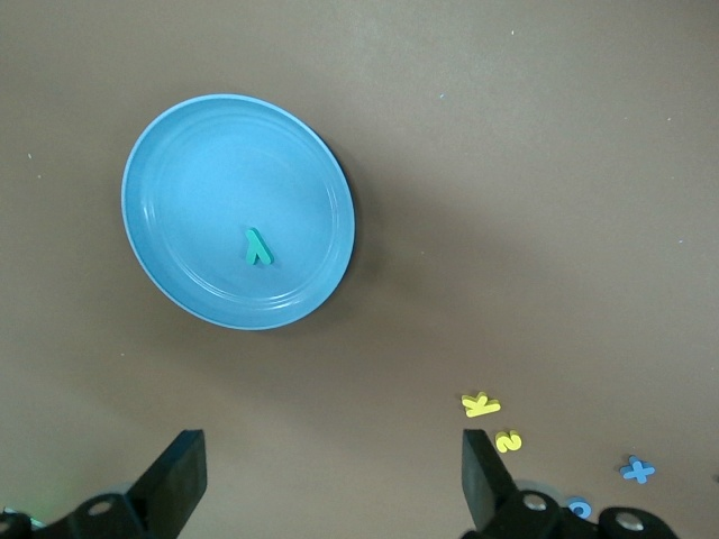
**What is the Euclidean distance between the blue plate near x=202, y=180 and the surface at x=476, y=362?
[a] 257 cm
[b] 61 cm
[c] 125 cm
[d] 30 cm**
d

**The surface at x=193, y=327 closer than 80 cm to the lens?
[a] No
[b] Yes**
b

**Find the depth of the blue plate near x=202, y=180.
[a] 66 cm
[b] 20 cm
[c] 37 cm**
c

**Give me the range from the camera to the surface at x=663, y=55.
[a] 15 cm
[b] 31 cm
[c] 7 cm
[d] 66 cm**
b

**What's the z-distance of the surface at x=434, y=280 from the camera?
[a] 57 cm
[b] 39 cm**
b

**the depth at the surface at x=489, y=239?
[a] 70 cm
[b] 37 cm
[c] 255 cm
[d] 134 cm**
b

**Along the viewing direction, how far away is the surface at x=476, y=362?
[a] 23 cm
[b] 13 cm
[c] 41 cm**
c

